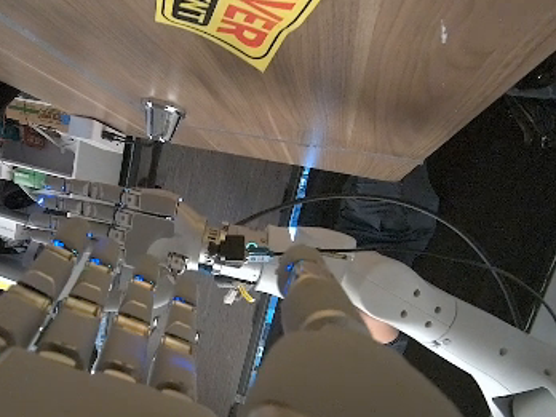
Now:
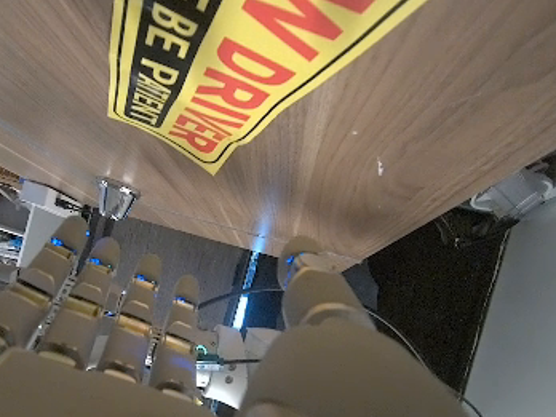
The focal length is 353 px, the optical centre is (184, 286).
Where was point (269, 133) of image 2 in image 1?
[322, 10]
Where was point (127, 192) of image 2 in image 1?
[172, 111]
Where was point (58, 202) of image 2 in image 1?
[104, 134]
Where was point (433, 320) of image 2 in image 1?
[507, 234]
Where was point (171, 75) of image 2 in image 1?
out of view
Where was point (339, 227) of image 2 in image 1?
[398, 120]
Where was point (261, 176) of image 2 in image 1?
[312, 68]
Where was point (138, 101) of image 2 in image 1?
out of view
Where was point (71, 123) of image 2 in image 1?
[117, 37]
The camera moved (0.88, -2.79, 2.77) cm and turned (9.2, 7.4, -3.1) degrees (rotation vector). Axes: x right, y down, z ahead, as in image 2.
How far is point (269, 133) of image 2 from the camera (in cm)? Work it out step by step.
Match in image 1: (322, 10)
Lens distortion: small, but non-square pixels can throw off triangulation
Depth ~ 24.3 cm
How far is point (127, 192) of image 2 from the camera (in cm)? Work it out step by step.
Match in image 1: (172, 111)
Lens distortion: small, but non-square pixels can throw off triangulation
Depth ~ 54.7 cm
